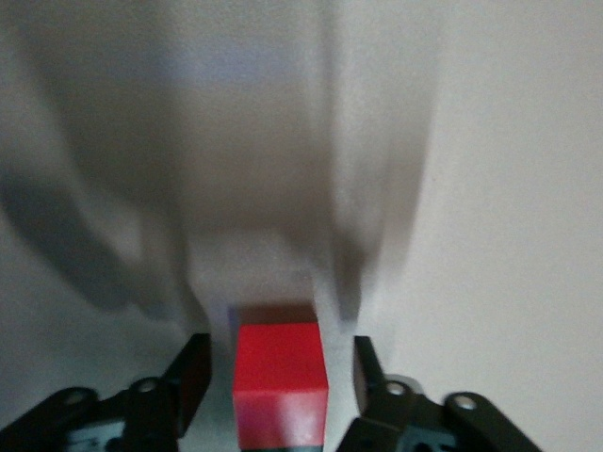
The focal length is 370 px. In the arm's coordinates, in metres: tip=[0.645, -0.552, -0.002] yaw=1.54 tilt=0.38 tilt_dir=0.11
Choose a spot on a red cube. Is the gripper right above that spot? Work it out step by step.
Red cube: pixel (280, 381)
Spot straight below the gripper: (281, 368)
Error right in the image: about 0.000 m
Error up in the image: about 0.024 m, ignoring height (the point only appears below the landing spot because of the viewpoint)
Image right, in the arm's axes = (cos(yaw), sin(yaw)) = (cos(1.54), sin(1.54)) = (0.031, 1.000)
Image up, in the arm's axes = (-sin(yaw), cos(yaw)) = (-1.000, 0.031)
Move = error right * image right + error up * image up = 0.000 * (0.031, 1.000) + 0.024 * (-1.000, 0.031) = (-0.024, 0.001) m
New position = tip + move = (0.645, -0.552) + (-0.024, 0.001) = (0.621, -0.551) m
Distance to move = sqrt((-0.024)^2 + 0.001^2) = 0.024 m
Lined up (within 0.02 m)? 0.024 >= 0.02, so no
